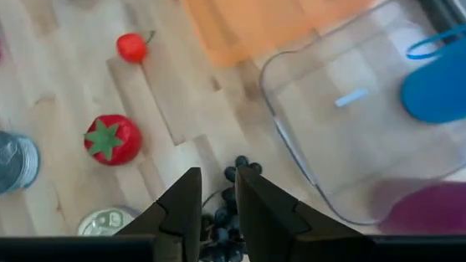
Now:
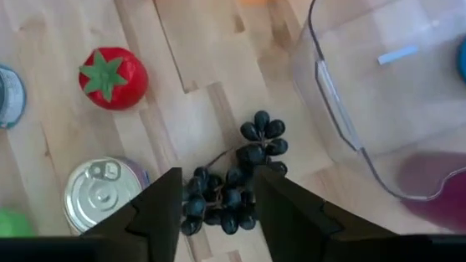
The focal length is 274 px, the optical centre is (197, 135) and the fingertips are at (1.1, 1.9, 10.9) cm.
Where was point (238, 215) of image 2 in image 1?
[227, 251]
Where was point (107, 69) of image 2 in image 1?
[107, 133]
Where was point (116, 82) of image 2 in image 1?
[115, 144]
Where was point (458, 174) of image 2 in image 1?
[403, 199]
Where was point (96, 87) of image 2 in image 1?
[99, 149]
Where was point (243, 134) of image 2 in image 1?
[226, 177]
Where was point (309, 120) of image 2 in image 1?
[283, 160]
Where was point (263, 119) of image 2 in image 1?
[243, 163]
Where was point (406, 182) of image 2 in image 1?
[374, 208]
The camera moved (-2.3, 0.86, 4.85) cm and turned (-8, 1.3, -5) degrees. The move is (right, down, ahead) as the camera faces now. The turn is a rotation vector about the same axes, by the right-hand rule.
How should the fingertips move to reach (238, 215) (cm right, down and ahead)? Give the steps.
In image 1: (227, 251)
Lens distortion: small
With the camera's turn undone = (227, 251) rotated by (8, -1.3, 5) degrees = (211, 210)
Parallax in x = 211 − 238 = -27 px
Pixels from centre = 211 − 197 = 14 px
Depth = (focal length × move right − pixels from centre × move ahead) / parallax = (274 × (-2.3) − 14 × 4.85) / (-27) = (-630.2 − 67.9) / (-27) = -698.1 / (-27) = 25.9 cm
Right of the camera = (x − centre x) × depth / focal length = (238 − 197) × 25.9 / 274 = 3.9 cm
Down from the camera = (y − centre y) × depth / focal length = (215 − 135) × 25.9 / 274 = 7.6 cm
From the fingertips = (right, down, depth) − fingertips = (3.9, 7.6, 25.9) − (1.1, 1.9, 10.9) = (2.8, 5.7, 15.0) cm
Is that point where the fingertips would close? no
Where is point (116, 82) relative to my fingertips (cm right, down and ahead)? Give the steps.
In image 1: (115, 144)
Lens distortion: small
With the camera's turn undone = (115, 144) rotated by (8, -1.3, 5) degrees = (109, 98)
Parallax in y = 98 − 82 = 16 px
Pixels from centre = 98 − 135 = -37 px
Depth = (focal length × move down − pixels from centre × move ahead) / parallax = (274 × 0.86 − (-37) × 4.85) / 16 = (235.64 − (-179.45)) / 16 = 415.09 / 16 = 25.9 cm
Right of the camera = (x − centre x) × depth / focal length = (116 − 197) × 25.9 / 274 = -7.7 cm
Down from the camera = (y − centre y) × depth / focal length = (82 − 135) × 25.9 / 274 = -5.0 cm
From the fingertips = (right, down, depth) − fingertips = (-7.7, -5.0, 25.9) − (1.1, 1.9, 10.9) = (-8.8, -6.9, 15.0) cm
Is that point where the fingertips would close? no
